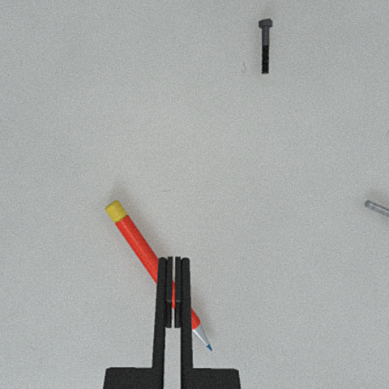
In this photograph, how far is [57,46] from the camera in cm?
19.3

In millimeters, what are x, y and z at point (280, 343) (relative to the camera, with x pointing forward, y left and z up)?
(225, -50, -87)

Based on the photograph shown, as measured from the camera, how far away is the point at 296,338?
225 mm

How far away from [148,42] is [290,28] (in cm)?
7.4

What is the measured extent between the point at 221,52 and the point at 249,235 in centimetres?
9.9

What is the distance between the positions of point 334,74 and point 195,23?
78 millimetres

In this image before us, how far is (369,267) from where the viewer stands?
0.726ft

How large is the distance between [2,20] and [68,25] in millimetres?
33

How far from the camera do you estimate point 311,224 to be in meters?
0.215

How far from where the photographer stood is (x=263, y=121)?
205mm

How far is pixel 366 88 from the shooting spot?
8.11 inches

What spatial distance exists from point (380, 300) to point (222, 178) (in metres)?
0.116

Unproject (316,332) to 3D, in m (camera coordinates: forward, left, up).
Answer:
(0.225, -0.071, -0.080)

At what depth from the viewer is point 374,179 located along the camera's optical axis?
0.214 meters

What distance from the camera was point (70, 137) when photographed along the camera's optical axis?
0.201 m

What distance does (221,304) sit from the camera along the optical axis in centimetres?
22.0

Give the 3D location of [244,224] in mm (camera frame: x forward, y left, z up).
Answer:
(213, -28, -17)
